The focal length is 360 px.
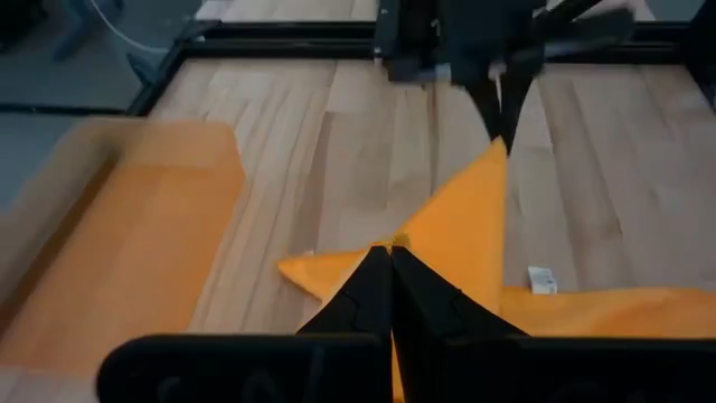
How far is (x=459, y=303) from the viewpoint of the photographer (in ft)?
0.229

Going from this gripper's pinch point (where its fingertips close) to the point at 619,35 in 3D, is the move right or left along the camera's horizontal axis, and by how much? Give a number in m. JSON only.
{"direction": "right", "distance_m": 0.164}

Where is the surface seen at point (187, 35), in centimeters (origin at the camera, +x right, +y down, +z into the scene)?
(-28.7, -28.0, 59.3)

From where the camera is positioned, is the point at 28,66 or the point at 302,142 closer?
the point at 302,142

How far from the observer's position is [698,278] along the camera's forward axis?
1.054 feet

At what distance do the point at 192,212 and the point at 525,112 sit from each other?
0.417 meters

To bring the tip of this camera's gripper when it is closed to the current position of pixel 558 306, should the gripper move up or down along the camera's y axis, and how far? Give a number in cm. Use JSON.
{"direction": "down", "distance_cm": 6.8}

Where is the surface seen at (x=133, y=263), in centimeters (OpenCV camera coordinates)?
(-23.2, 6.0, 36.6)

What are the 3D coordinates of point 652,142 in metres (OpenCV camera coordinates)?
(0.338, -0.072, 0.415)

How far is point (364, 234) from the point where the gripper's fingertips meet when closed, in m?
0.260

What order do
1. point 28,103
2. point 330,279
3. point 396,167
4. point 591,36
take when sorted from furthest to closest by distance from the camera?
point 28,103 → point 396,167 → point 330,279 → point 591,36

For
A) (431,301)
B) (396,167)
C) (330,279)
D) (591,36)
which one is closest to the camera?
(431,301)

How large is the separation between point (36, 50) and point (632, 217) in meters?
3.331

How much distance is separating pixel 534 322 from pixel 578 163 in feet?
0.672

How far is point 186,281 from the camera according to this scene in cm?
34.9

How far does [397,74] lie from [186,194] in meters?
0.270

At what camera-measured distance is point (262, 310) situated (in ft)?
1.083

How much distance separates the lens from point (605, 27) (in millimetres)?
245

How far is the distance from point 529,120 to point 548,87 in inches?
2.87

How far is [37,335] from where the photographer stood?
329 mm

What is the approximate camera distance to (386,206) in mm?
387

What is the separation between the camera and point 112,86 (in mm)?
2118

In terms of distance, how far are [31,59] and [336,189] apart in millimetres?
3000

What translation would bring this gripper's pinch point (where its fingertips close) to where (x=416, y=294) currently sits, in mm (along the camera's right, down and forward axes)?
(1, -1, -35)

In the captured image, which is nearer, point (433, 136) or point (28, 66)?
point (433, 136)

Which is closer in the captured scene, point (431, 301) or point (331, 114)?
point (431, 301)

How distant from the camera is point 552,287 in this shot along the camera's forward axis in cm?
32.4
